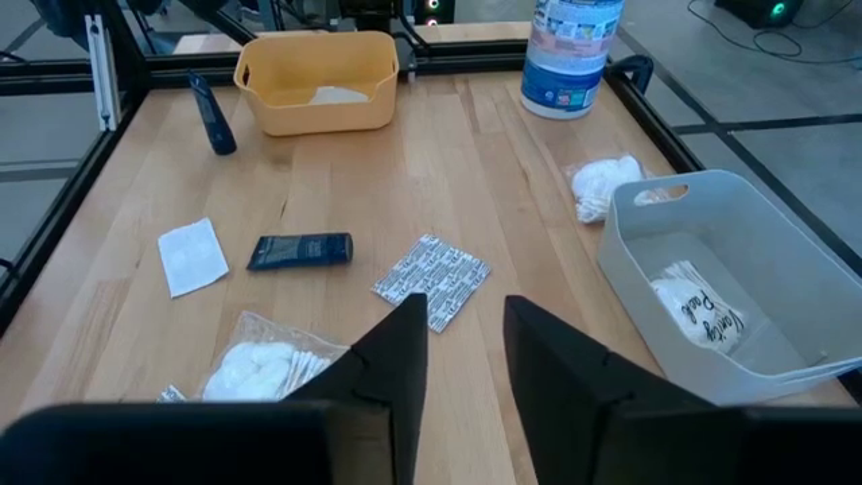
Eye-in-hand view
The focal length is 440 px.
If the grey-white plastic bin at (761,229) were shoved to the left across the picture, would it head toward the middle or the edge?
the middle
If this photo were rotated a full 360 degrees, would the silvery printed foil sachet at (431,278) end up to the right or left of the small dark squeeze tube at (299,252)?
right
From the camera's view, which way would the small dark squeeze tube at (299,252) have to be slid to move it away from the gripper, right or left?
left
